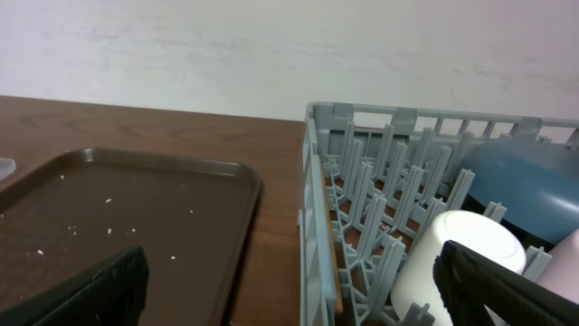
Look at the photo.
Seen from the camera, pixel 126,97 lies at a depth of 0.628 meters.
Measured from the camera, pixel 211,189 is 0.396 meters away.
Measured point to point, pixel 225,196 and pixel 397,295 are 0.235 meters apart.
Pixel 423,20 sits 0.513 meters from the camera.
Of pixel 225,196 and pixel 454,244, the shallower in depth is pixel 454,244.
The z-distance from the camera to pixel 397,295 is 0.236 meters.
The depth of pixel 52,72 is 0.614 meters.
